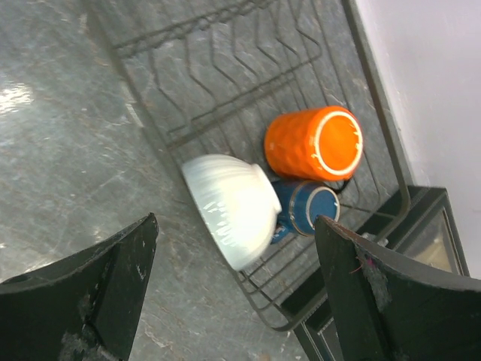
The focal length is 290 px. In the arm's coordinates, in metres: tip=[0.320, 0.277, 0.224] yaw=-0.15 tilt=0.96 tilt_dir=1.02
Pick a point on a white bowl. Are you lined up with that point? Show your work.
White bowl: pixel (233, 193)
Where the gripper would land if it went straight down: (146, 198)
Error right in the image: about 0.045 m
Error up in the image: about 0.009 m
Image right, in the arm's axes = (cos(yaw), sin(yaw)) = (cos(-0.15), sin(-0.15)) = (0.989, -0.149)
Image up, in the arm's axes = (-sin(yaw), cos(yaw)) = (0.149, 0.989)
Move = error right * image right + error up * image up = 0.045 * (0.989, -0.149) + 0.009 * (0.149, 0.989) = (0.046, 0.002) m
New position = tip + move = (0.320, 0.277) + (0.046, 0.002) = (0.366, 0.279) m
Length of the move = sqrt(0.046^2 + 0.002^2) = 0.046 m
Lined up (within 0.02 m)? 0.046 >= 0.02, so no
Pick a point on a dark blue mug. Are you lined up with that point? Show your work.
Dark blue mug: pixel (306, 199)
Where the gripper would land if it went straight down: (146, 198)
Error right in the image: about 0.146 m
Error up in the image: about -0.001 m
Image right, in the arm's axes = (cos(yaw), sin(yaw)) = (cos(-0.15), sin(-0.15)) = (0.989, -0.149)
Image up, in the arm's axes = (-sin(yaw), cos(yaw)) = (0.149, 0.989)
Move = error right * image right + error up * image up = 0.146 * (0.989, -0.149) + (-0.001) * (0.149, 0.989) = (0.144, -0.023) m
New position = tip + move = (0.320, 0.277) + (0.144, -0.023) = (0.464, 0.254) m
Length of the move = sqrt(0.144^2 + (-0.023)^2) = 0.146 m
Lined up (within 0.02 m)? 0.146 >= 0.02, so no
